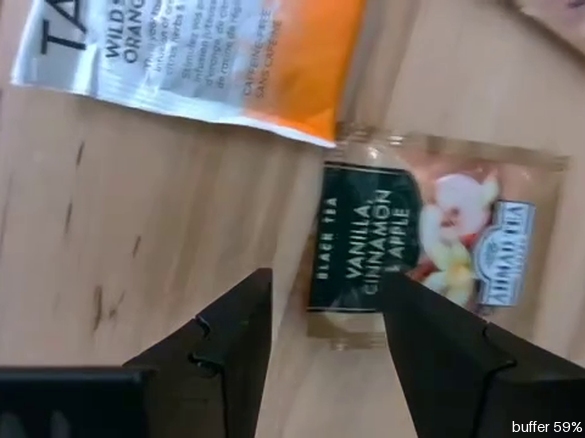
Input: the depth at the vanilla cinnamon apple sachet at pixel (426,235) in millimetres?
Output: 116 mm
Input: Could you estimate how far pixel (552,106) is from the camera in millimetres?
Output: 118 mm
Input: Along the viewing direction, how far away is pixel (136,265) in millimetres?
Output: 107 mm
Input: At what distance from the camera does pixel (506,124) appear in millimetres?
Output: 117 mm
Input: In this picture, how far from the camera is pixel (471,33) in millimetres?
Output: 110 mm
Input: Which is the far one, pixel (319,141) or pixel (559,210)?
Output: pixel (559,210)
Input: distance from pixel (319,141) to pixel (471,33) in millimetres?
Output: 54 mm
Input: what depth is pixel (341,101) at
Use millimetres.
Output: 108 mm
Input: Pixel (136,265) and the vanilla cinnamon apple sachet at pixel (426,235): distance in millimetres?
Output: 82 mm
